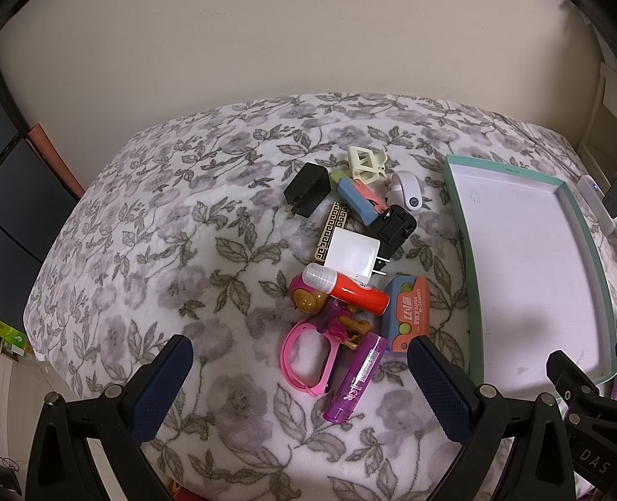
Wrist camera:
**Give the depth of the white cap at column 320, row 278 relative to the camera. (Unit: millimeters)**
191 mm

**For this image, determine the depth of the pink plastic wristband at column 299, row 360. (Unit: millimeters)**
206 mm

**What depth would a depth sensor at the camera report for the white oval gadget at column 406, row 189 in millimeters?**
237 mm

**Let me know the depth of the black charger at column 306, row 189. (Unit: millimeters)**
269 mm

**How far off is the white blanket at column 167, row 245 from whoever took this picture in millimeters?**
311 mm

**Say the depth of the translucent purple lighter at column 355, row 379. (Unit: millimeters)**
172 mm

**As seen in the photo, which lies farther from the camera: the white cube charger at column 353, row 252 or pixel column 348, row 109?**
Pixel column 348, row 109

